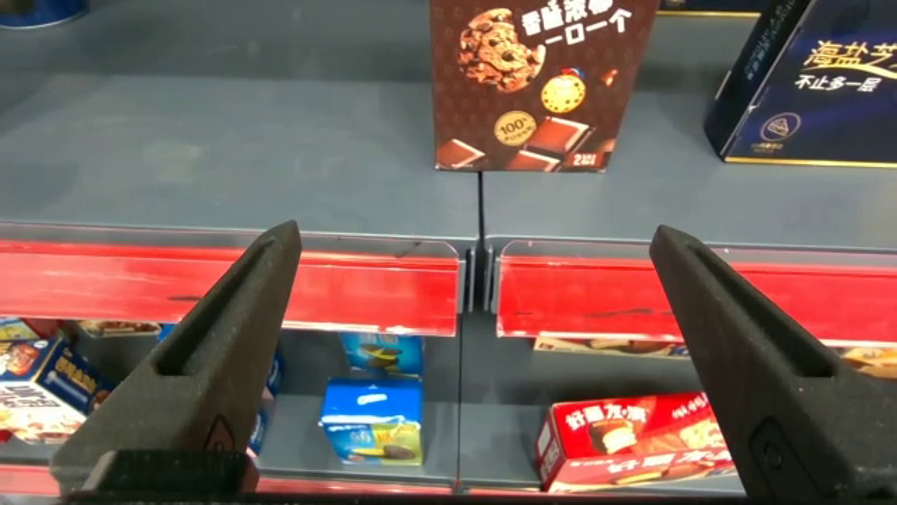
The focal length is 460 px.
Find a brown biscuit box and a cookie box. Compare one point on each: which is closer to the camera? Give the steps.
Brown biscuit box: pixel (537, 58), depth ~ 20.5 cm
Cookie box: pixel (372, 407), depth ~ 47.2 cm
Depths: 20.5 < 47.2
Closer: brown biscuit box
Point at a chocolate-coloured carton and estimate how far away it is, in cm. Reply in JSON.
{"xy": [805, 105], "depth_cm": 22.7}
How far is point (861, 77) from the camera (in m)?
0.215
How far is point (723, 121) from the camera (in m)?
0.252
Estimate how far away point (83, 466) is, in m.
0.060
